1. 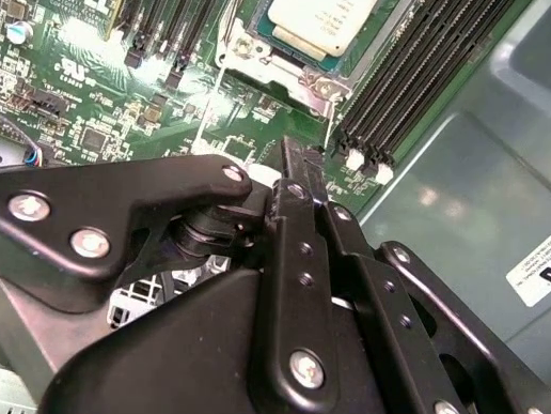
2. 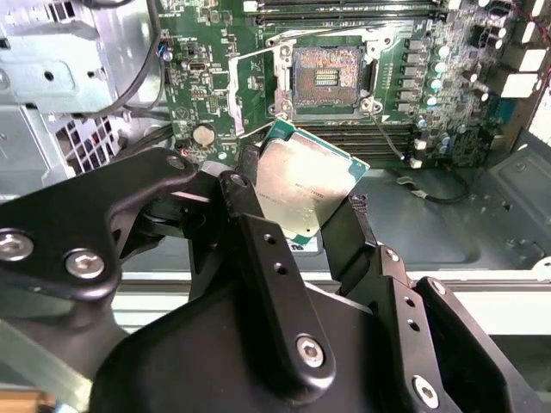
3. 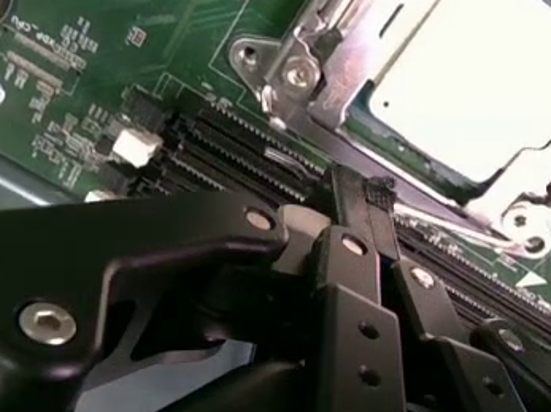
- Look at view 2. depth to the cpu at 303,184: 147mm
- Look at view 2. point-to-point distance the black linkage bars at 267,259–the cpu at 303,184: 71mm
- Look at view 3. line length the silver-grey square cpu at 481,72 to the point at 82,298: 106mm
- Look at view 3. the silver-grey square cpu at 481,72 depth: 144mm
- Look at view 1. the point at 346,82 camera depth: 219mm
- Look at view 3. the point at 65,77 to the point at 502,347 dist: 124mm
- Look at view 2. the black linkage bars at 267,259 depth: 80mm
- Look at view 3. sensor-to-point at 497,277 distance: 180mm
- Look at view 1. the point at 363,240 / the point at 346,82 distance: 121mm
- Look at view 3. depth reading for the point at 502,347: 112mm
